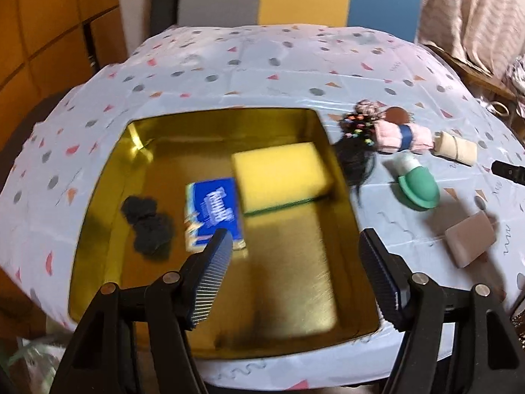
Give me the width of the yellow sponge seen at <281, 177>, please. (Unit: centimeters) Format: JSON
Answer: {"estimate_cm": 9.9}
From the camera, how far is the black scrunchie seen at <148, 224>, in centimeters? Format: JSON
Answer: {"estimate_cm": 20.4}
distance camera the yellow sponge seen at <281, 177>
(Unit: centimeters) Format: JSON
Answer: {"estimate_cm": 25.2}
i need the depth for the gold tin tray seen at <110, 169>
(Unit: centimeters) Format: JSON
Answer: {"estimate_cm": 22.3}
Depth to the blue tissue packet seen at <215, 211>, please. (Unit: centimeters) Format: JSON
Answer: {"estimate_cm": 21.3}
